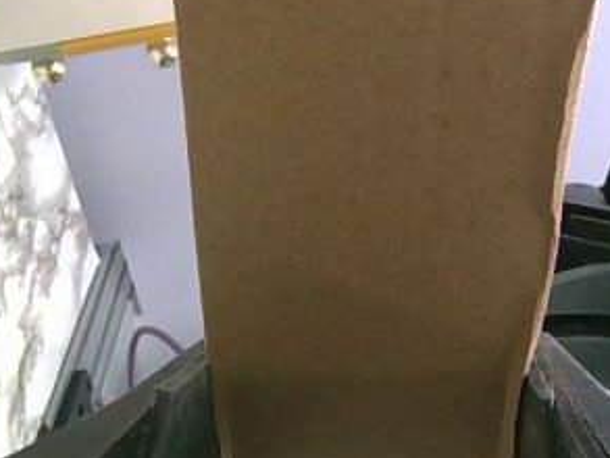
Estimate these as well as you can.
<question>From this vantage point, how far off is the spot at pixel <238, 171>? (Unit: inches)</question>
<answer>approximately 4.4 in</answer>
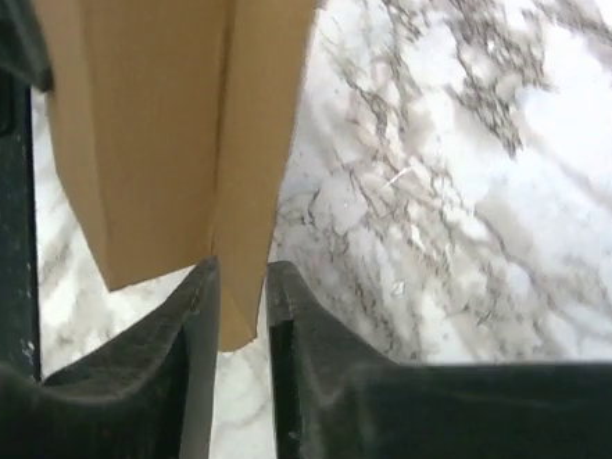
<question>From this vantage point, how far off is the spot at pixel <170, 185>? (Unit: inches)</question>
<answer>approximately 8.4 in</answer>
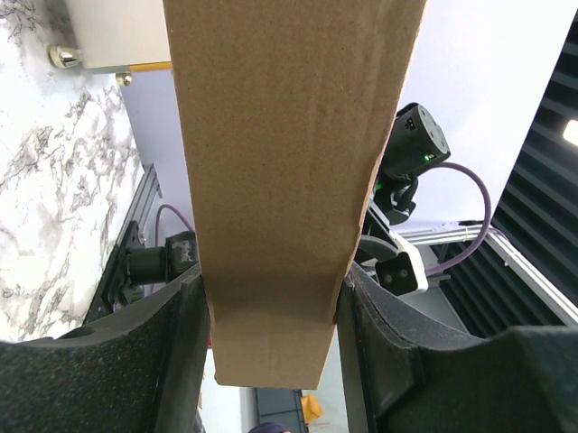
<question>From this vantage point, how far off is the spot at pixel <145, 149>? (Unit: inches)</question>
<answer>approximately 31.2 in</answer>
